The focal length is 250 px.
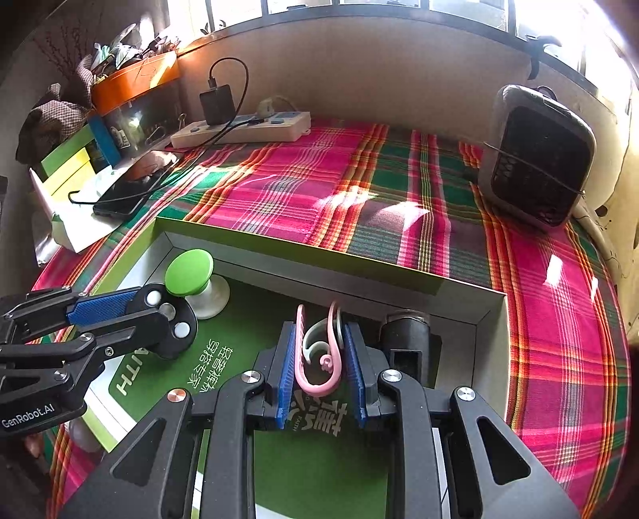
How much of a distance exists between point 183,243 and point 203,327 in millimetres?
74

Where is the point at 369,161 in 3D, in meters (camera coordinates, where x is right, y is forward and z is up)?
(0.060, 0.263, 0.124)

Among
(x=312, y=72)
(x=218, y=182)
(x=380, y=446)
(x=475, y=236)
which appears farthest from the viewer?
(x=312, y=72)

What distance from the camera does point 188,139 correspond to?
342mm

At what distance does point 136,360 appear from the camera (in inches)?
4.85

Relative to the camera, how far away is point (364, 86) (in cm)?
31.6

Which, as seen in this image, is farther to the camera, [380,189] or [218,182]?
[218,182]

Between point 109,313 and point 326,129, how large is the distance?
0.36 metres

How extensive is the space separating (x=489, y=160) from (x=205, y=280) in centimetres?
25.9

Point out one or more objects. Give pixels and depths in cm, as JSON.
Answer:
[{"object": "pink hook", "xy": [319, 359], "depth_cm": 11.6}]

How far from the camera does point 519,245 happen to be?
0.554 feet

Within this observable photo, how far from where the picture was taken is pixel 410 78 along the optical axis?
0.28 m

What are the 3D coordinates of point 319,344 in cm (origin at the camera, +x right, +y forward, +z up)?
(0.1, 11.7, -3.8)

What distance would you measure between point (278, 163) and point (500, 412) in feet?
0.97

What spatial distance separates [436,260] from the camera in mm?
165

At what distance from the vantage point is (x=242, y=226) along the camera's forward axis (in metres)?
0.20

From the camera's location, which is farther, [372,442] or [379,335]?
[379,335]

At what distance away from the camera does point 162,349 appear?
0.12 meters
